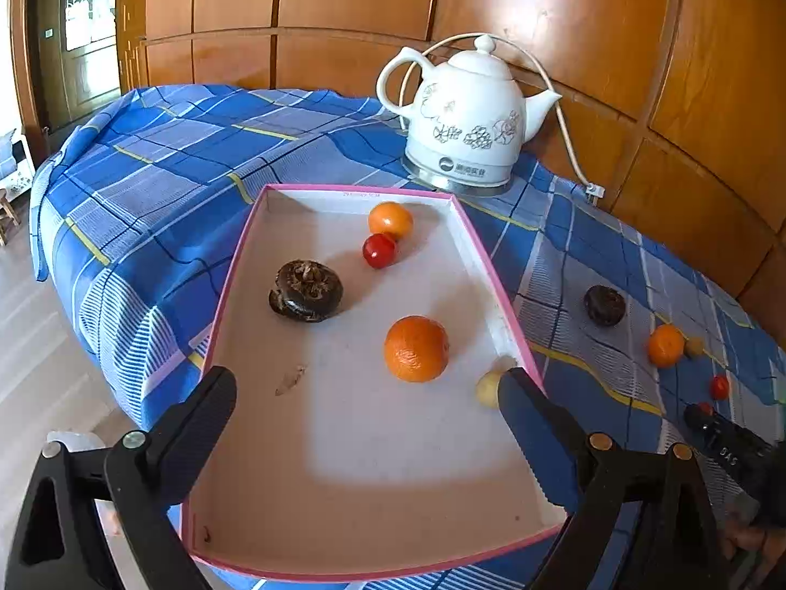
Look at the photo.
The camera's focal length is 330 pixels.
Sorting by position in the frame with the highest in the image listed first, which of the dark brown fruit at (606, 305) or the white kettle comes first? the white kettle
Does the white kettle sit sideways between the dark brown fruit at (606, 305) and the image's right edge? no
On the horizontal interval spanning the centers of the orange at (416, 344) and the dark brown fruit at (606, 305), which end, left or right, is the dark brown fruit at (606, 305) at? right
